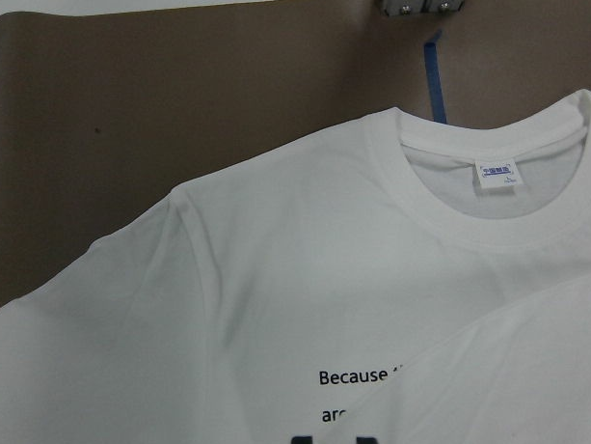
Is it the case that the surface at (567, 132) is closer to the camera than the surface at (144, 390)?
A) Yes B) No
B
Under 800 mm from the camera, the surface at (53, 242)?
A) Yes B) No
A
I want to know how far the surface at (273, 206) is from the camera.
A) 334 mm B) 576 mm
A
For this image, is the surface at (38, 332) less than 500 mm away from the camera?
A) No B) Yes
B
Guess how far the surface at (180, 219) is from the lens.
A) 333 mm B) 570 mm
A
